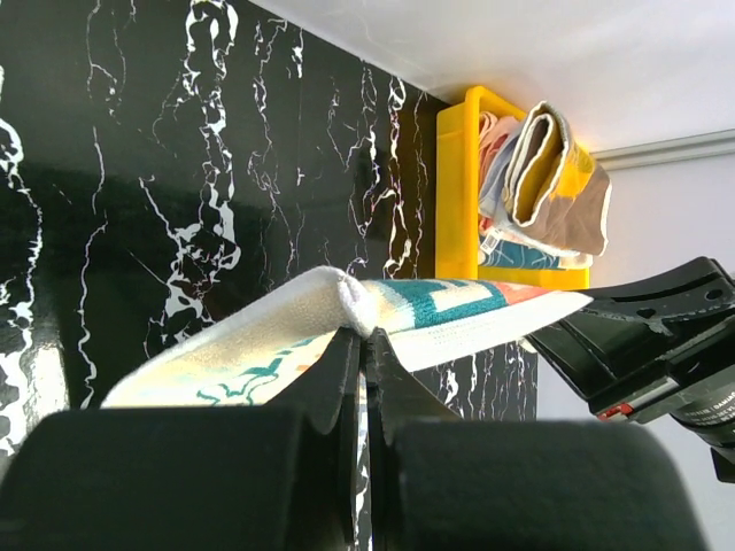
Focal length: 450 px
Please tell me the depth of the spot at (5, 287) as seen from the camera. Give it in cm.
24.8 cm
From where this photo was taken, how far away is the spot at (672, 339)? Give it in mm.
245 mm
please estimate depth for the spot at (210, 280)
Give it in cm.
33.6 cm
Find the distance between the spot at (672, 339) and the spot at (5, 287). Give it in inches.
14.7 in
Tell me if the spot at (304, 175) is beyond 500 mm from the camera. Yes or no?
no
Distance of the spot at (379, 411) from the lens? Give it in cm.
7.7 cm
